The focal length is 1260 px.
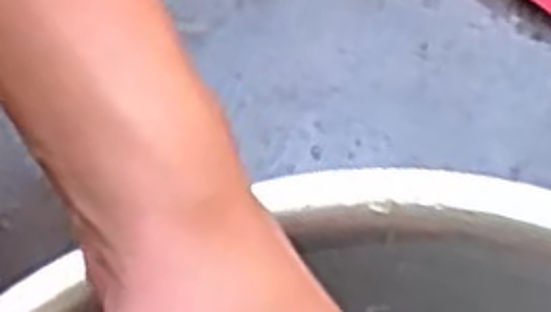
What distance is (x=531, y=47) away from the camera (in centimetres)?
50.7

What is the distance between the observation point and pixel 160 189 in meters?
0.285

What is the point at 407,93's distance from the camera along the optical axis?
0.507 meters

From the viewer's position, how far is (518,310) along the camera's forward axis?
1.232 feet

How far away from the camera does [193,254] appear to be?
28.6 cm

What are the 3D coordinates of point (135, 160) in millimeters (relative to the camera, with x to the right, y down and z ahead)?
(-31, 1, 284)

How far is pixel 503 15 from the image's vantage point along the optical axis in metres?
0.513

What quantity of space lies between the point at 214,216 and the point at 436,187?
0.303 ft

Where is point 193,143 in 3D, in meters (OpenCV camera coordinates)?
(-0.018, -0.003, 0.289)

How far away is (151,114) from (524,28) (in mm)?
263

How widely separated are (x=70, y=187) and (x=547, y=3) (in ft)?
0.892

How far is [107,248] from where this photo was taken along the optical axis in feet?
0.968

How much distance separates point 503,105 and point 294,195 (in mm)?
164

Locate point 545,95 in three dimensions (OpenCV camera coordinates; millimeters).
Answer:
(109, -24, 498)

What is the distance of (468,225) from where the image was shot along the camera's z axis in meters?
0.355

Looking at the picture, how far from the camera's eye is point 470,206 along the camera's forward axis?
1.169 ft
